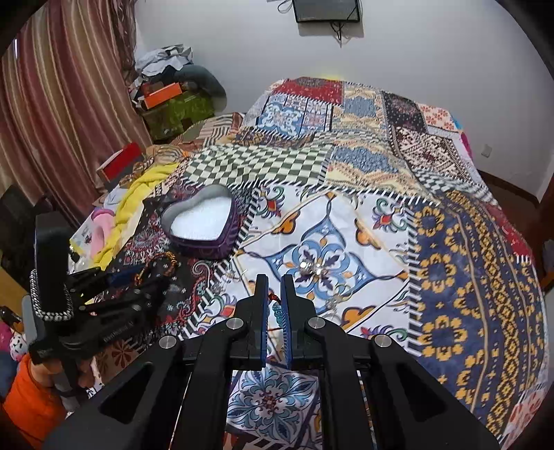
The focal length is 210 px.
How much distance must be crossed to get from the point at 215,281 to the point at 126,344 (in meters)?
0.131

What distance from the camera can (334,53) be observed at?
0.987 meters

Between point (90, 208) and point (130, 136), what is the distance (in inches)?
26.75

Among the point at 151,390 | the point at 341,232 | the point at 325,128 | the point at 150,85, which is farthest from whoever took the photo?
the point at 150,85

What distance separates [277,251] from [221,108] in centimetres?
182.5

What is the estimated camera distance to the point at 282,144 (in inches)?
19.73

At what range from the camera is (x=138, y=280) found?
0.715 feet

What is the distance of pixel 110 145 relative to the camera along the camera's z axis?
1.320 metres

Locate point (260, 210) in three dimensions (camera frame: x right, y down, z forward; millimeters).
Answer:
(-12, -23, 275)

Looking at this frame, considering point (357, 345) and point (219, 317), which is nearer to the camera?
point (357, 345)

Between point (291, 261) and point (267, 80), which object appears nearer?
point (291, 261)

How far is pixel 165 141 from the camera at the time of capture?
1.555 metres

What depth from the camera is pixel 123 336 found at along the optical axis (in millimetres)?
126

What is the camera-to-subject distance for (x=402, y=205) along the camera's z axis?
0.224 m

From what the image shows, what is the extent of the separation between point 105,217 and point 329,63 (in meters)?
1.489

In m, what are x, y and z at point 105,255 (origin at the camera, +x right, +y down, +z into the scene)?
(-0.403, 0.065, 0.411)

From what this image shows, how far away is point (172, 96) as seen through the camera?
1201mm

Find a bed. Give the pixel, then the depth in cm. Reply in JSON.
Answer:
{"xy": [346, 221], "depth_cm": 22.7}
